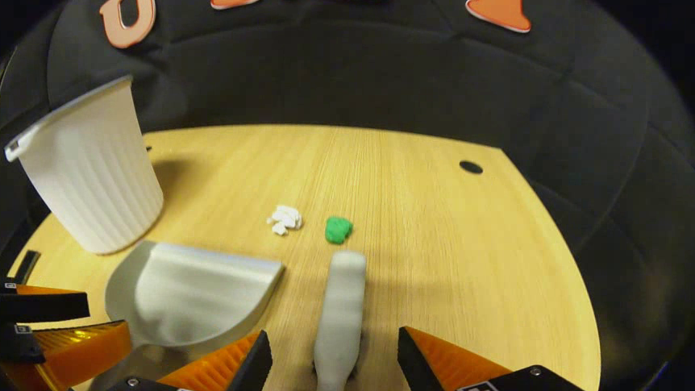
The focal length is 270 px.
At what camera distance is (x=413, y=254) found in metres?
0.28

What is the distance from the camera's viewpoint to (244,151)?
0.45 m

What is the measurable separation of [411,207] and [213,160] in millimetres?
358

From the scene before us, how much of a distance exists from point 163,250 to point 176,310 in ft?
0.29

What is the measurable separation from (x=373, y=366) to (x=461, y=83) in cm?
56.8

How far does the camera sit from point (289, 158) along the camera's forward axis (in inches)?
17.09

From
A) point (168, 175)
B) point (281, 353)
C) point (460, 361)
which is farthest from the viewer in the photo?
point (168, 175)

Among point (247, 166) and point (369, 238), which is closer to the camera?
point (369, 238)

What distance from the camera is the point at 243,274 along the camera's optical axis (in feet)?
0.75

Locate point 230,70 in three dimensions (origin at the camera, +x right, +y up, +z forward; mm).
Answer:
(-247, 324, 467)

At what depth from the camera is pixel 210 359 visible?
86 millimetres

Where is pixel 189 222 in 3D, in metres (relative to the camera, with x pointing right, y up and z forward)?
(-0.211, -0.036, 0.299)

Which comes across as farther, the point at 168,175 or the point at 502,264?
the point at 168,175

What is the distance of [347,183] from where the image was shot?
381 millimetres

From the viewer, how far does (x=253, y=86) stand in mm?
502

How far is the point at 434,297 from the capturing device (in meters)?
0.23

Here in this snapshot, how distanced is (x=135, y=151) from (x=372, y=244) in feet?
1.07

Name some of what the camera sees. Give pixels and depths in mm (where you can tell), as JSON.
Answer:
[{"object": "wooden desktop", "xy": [452, 266], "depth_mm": 265}, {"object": "broom", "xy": [339, 331]}, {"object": "green scrap", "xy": [337, 229], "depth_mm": 279}, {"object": "white ribbed garbage bin", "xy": [90, 168]}, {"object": "white crumpled scrap", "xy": [285, 219], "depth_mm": 298}]
